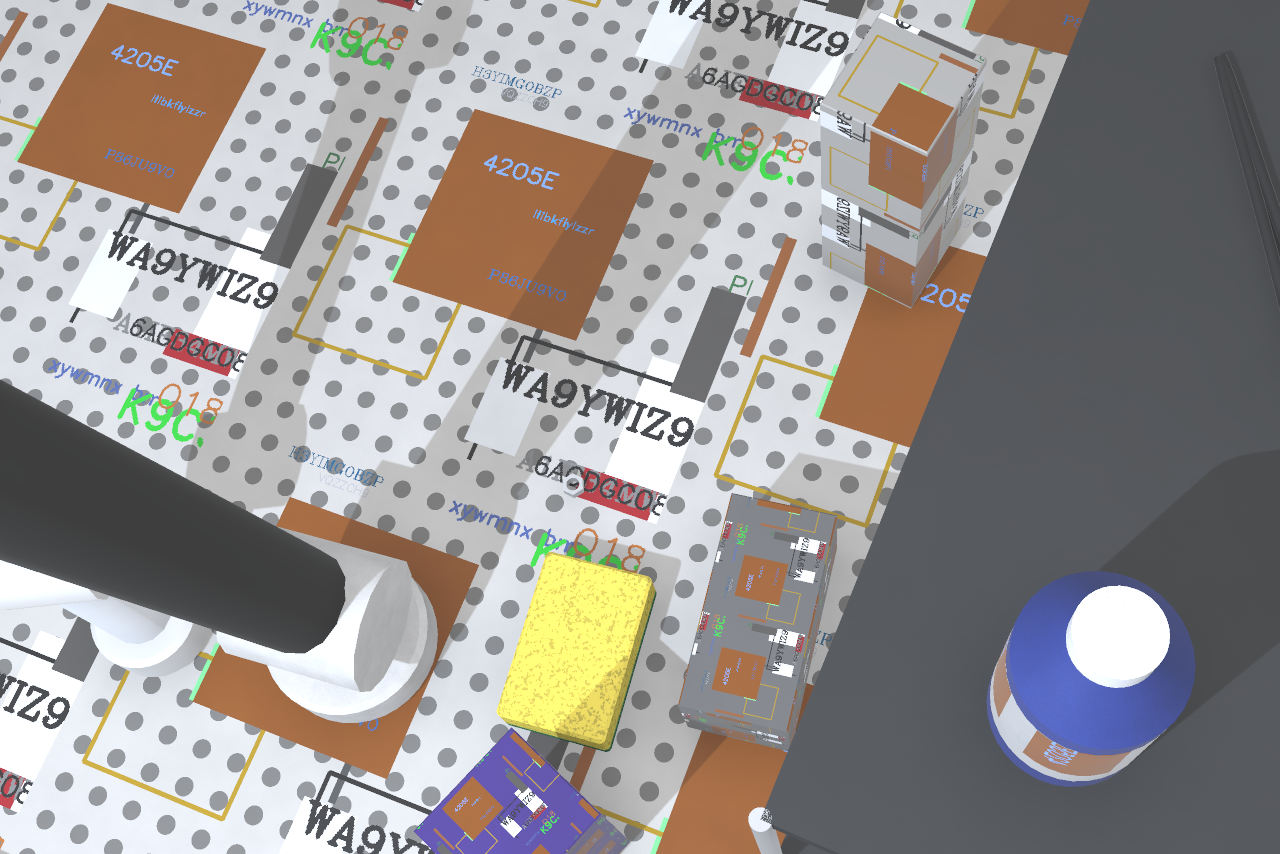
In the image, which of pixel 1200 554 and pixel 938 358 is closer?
pixel 1200 554

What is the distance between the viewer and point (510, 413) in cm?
105.8

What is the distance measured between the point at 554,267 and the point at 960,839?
1.915 ft

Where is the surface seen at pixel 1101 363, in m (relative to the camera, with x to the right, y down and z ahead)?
(0.192, -0.026, 0.665)

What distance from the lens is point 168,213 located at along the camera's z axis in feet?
3.749

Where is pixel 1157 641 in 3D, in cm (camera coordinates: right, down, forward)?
(16.1, 6.7, 50.0)

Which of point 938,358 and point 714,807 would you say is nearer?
point 714,807

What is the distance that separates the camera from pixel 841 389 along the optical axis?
1.038 m

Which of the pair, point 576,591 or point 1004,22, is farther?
point 1004,22

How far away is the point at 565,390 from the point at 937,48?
1.087ft

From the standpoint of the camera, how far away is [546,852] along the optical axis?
827 millimetres

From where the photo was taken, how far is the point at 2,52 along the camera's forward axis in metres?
1.210

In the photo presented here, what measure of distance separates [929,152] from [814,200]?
0.223 m

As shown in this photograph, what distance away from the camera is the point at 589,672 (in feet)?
3.142

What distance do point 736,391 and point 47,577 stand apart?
437 millimetres

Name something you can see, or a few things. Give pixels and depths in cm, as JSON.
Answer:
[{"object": "box", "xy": [759, 622], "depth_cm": 91.8}, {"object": "sponge", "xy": [577, 651], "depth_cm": 96.3}]

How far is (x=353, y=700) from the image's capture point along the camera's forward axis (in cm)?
96.5

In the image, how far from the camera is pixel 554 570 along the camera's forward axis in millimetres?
983
